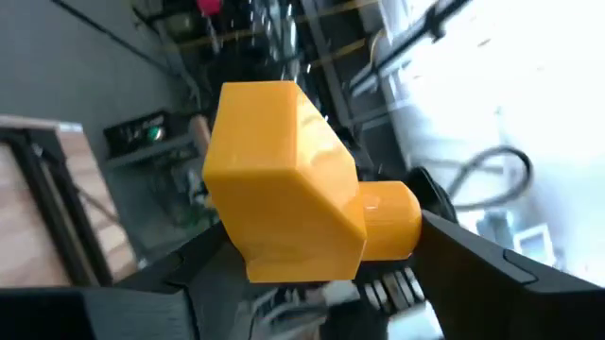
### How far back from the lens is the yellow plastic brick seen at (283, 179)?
0.2 ft

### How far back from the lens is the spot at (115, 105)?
8.4 ft

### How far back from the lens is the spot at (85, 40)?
8.0 ft

